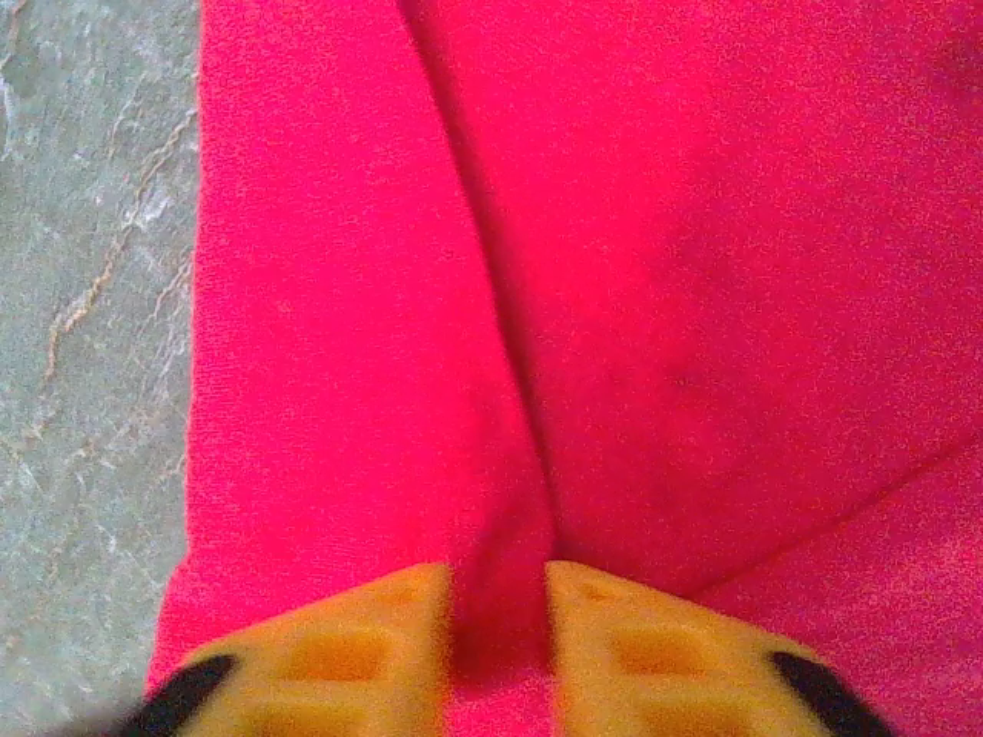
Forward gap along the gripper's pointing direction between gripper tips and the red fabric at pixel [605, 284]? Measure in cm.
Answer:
2.0 centimetres
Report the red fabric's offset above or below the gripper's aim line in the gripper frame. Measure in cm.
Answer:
4.3 centimetres up
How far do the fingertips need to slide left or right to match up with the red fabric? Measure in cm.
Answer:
1.6 centimetres right
